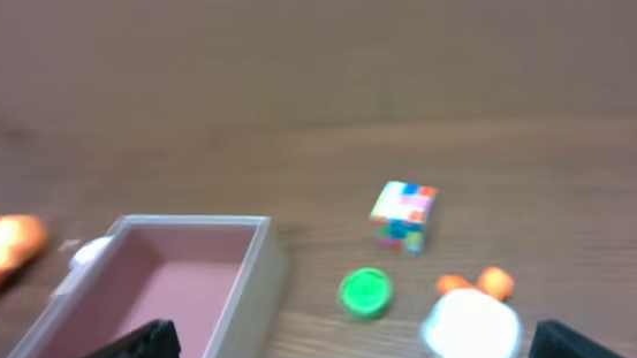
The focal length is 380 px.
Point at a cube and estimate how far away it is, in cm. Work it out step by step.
Location: (400, 214)
Edges: (393, 247), (408, 183)
Apparent span = √((408 - 393)² + (247 - 183)²) = 66 px
Real span ≈ 7.9 cm
Distance from the camera = focal length · real span / apparent span = 380 · 7.9 / 66 = 45.5 cm
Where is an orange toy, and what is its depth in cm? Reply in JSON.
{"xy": [15, 234], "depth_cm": 52.4}
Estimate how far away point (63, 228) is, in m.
0.609
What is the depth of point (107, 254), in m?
0.417
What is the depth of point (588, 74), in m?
0.532
